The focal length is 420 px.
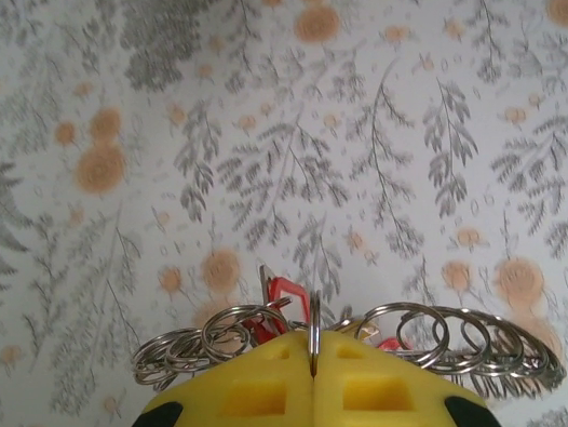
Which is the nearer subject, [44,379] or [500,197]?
[500,197]

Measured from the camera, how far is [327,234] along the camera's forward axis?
0.296m

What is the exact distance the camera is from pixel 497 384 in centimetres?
24.4

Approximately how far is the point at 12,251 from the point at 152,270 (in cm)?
12.8

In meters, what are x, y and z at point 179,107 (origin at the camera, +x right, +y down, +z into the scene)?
(-0.088, -0.090, 0.359)

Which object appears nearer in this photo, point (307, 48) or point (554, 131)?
point (554, 131)

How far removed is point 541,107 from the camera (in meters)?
0.290

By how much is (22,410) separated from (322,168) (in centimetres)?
27.3

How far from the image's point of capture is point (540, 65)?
29.9 cm

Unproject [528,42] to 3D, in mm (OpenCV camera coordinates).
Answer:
(188, -131, 307)

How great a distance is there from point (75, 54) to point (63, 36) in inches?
1.22

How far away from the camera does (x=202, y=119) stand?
350 millimetres

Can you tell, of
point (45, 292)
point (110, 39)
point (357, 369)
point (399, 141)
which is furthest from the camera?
point (110, 39)

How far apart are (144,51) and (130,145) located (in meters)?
0.097

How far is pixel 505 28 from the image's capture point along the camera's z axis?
315 mm

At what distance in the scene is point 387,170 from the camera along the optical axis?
0.301 m

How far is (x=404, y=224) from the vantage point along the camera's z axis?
28.7cm

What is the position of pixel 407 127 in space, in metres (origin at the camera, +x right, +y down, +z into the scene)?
(0.092, -0.064, 0.308)

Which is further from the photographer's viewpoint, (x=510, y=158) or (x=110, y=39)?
(x=110, y=39)

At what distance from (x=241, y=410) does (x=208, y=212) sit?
0.255 meters

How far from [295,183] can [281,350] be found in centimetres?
23.6

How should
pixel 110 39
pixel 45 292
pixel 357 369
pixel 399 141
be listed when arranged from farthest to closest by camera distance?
pixel 110 39
pixel 45 292
pixel 399 141
pixel 357 369

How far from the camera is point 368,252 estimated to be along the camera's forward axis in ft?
0.939
